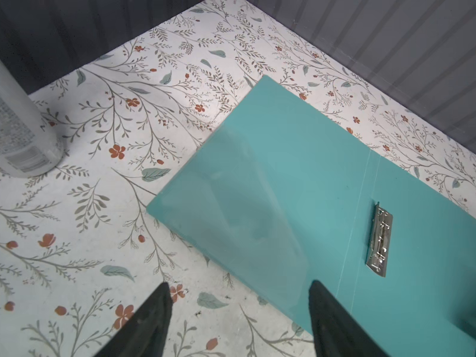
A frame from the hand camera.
If the goal is to get the metal clip farther from the photo's vertical midline, should I tap its right or left side?
Left
Which side edge of the frame is the metal clip farthest from: left or right?
Left
